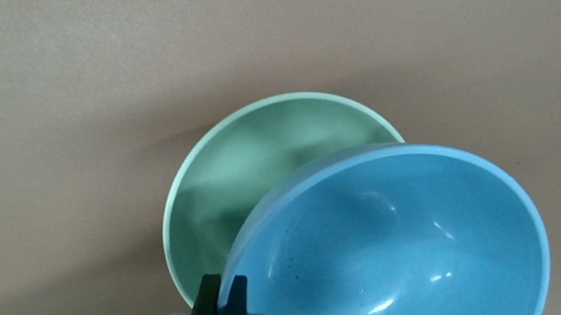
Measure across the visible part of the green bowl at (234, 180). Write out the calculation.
True size: about 11.7 cm
Edges: (163, 247), (351, 101)
Apparent size = sqrt((351 - 163)^2 + (247 - 101)^2) = 238 px
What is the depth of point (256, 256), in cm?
17.4
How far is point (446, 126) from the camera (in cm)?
24.9
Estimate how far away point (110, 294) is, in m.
0.235
